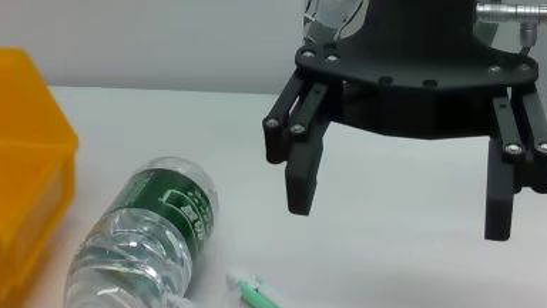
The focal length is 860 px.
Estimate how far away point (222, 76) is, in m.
0.843
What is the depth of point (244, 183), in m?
0.631
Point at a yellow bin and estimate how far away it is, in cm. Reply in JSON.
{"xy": [3, 126], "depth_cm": 55.2}
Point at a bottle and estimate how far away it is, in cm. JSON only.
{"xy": [136, 258], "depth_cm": 42.7}
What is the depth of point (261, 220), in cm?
57.5
